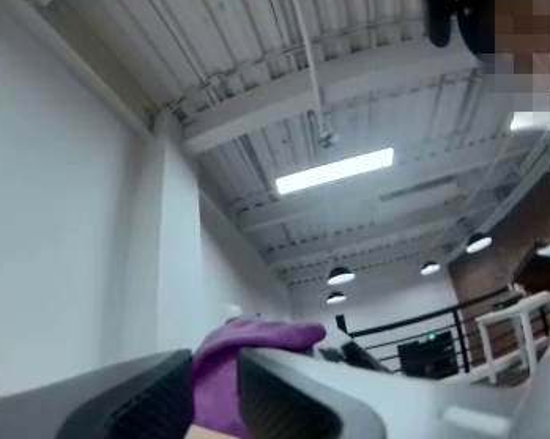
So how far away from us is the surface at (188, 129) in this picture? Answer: 1.73 metres
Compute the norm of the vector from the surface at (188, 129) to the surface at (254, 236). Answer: 2.32 metres
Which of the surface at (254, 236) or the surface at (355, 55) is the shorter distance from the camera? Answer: the surface at (355, 55)
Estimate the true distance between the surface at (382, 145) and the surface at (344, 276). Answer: 2.04 metres
